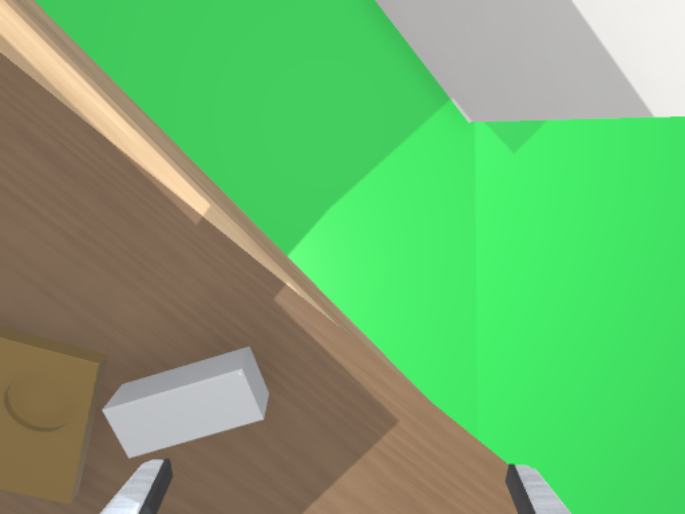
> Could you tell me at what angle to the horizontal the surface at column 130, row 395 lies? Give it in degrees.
89
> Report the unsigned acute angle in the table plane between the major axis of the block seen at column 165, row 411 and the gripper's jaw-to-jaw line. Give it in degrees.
18
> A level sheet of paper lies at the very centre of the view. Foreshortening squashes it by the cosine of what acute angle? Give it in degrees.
17
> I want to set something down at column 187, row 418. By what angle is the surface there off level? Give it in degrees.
0
